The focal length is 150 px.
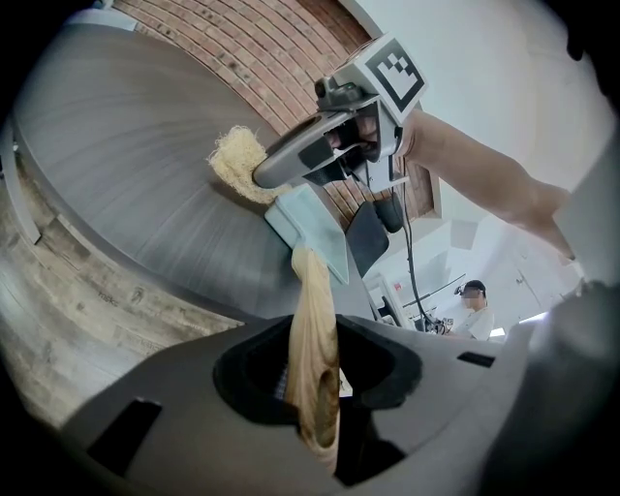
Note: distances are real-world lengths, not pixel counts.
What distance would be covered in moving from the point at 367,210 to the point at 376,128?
789 mm

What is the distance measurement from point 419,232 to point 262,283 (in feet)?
4.238

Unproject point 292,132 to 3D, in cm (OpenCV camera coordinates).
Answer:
(-2.3, -13.0, 14.2)

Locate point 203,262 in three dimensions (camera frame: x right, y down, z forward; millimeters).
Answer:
(-75, 11, 88)

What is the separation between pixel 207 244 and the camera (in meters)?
0.097

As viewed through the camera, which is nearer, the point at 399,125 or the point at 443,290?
the point at 399,125

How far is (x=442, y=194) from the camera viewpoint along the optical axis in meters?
0.783

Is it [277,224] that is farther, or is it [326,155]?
[277,224]

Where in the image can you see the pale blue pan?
[312,229]

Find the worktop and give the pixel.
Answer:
[126,145]

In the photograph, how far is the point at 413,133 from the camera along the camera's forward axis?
12.8 cm

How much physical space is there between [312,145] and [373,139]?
63 mm

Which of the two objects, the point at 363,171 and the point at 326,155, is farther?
the point at 363,171

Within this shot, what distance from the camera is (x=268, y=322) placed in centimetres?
8.0

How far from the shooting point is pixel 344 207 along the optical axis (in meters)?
0.968

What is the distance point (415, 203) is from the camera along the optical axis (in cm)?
98.5

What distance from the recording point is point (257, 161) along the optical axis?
12.0cm

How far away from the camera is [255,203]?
0.180 meters

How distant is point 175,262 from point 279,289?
0.094 meters

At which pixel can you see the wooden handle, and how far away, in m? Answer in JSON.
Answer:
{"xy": [314, 320], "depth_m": 0.082}
